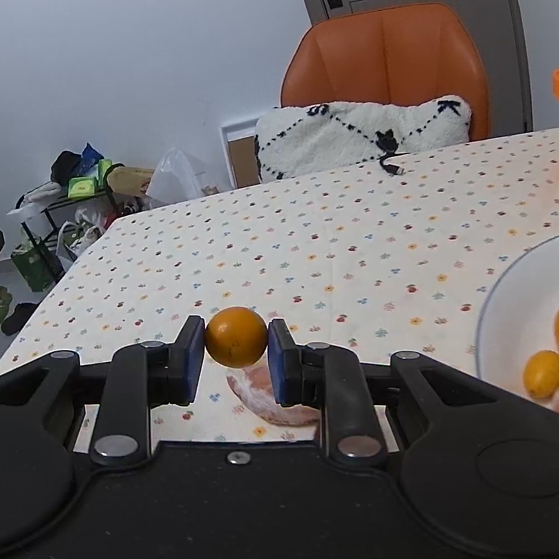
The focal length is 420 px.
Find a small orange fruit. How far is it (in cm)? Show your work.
Location: (234, 332)
Edges: (236, 307), (236, 368)
Size in pixels = 368 - 307 = 61 px
True size ≈ 2.0 cm
Distance from the camera = focal length · true size / size in pixels = 420 · 2.0 / 61 = 13.8 cm
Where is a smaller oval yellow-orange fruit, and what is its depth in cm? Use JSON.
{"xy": [543, 373], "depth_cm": 15.8}
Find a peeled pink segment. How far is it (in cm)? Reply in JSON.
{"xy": [250, 383], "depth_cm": 23.5}
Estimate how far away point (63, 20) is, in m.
1.612
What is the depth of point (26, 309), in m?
1.937
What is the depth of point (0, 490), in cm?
4.1
